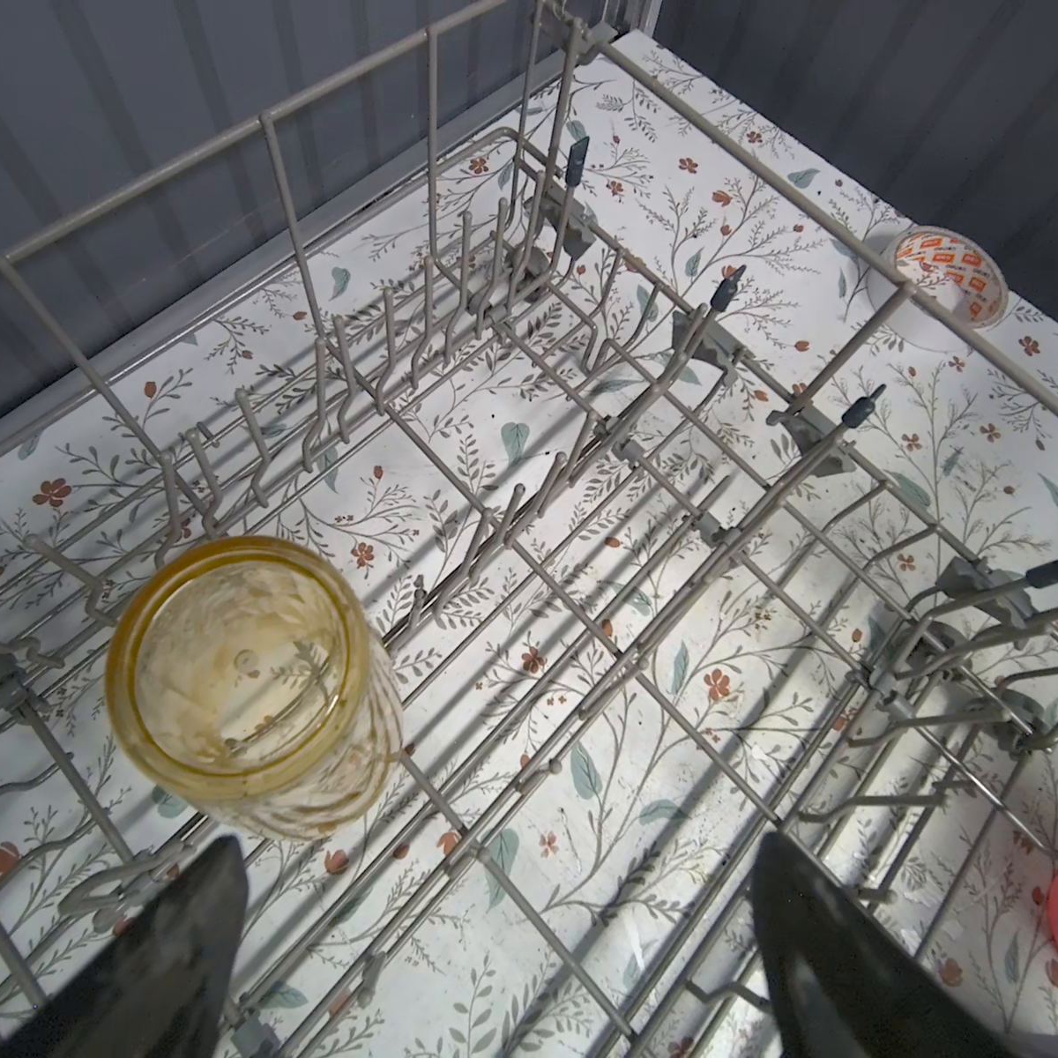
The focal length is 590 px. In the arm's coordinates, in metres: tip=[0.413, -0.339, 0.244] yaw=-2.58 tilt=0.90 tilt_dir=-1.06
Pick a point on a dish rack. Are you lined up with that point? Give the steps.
Dish rack: at (952, 651)
Where the gripper would land if lowered straight down: (467, 840)
Error right in the picture ≈ 0.225 m
Error up in the picture ≈ 0.072 m
Picture right, in the arm's axes = (cos(yaw), sin(yaw)) = (cos(-2.58), sin(-2.58)) = (-0.846, -0.533)
Picture up, in the arm's axes = (-sin(yaw), cos(yaw)) = (0.533, -0.846)
Move = error right * picture right + error up * picture up = 0.225 * (-0.846, -0.533) + 0.072 * (0.533, -0.846) = (-0.152, -0.181) m
Target = tip + move = (0.413, -0.339) + (-0.152, -0.181) = (0.261, -0.520) m
Distance to move = sqrt((-0.152)^2 + (-0.181)^2) = 0.236 m
Lined up (within 0.02 m)? 0.236 >= 0.02, so no
